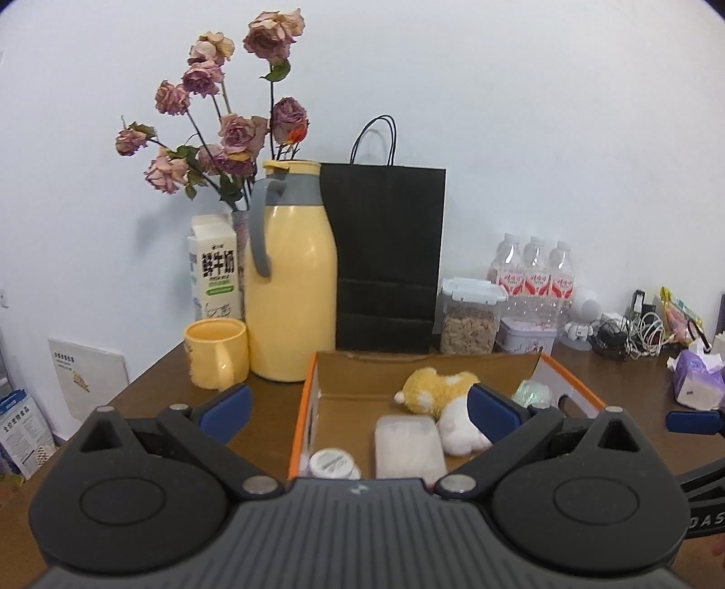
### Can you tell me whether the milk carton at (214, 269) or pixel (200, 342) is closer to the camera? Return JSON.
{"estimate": "pixel (200, 342)"}

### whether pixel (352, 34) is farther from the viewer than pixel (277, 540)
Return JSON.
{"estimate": true}

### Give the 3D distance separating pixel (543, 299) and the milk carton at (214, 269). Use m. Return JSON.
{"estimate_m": 0.629}

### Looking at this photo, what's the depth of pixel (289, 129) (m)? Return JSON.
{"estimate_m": 0.422}

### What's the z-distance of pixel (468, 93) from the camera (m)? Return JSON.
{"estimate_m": 0.571}

